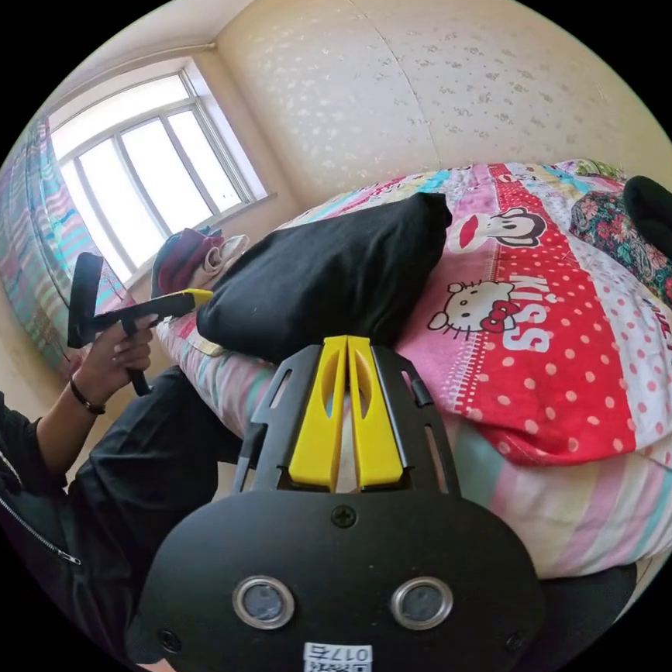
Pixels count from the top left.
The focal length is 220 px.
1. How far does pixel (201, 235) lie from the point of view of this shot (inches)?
24.0
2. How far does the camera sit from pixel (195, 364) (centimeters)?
38.7
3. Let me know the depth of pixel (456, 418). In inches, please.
4.4
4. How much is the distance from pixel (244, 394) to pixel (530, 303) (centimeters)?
31.1
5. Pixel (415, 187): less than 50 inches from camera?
yep
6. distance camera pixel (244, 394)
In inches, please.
9.4
